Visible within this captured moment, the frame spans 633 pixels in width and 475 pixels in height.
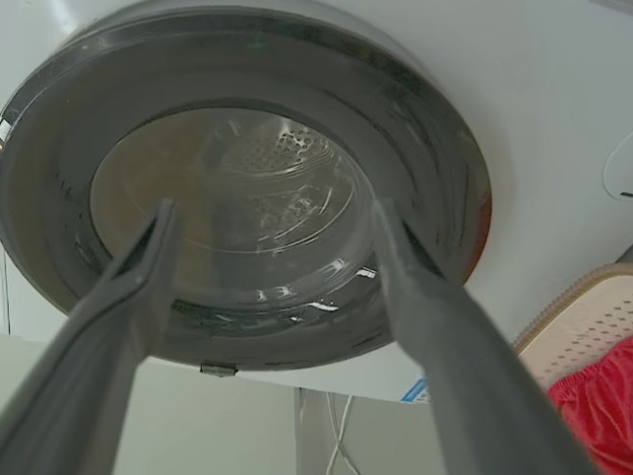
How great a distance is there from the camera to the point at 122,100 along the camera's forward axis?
374mm

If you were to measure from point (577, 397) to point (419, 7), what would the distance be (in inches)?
16.96

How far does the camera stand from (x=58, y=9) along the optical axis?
363mm

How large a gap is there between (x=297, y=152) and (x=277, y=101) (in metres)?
0.143

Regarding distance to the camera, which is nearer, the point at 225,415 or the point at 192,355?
the point at 192,355

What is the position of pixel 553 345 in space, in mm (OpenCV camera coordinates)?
(260, 117, 576)

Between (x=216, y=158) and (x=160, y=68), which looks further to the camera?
(x=216, y=158)

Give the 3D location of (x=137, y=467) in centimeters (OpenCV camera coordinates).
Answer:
(-45.7, 58.2, 125.4)

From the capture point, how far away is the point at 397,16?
1.276 ft

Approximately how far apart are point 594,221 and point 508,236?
94 millimetres

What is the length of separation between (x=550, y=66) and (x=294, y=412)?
131.2 cm

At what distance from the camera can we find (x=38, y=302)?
0.614 metres

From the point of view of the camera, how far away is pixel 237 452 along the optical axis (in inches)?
54.29

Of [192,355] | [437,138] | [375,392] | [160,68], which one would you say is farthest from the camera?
[375,392]

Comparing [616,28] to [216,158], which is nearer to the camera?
[616,28]

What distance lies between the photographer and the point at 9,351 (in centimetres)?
109.8

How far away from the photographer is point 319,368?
0.738 metres

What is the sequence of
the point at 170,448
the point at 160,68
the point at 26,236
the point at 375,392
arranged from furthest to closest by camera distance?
1. the point at 170,448
2. the point at 375,392
3. the point at 26,236
4. the point at 160,68

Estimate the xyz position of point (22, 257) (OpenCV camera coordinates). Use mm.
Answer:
(-312, 22, 492)

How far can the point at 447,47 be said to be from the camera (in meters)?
0.412

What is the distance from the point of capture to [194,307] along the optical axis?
623 mm

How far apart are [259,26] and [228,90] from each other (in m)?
0.067

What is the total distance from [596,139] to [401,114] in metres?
0.227
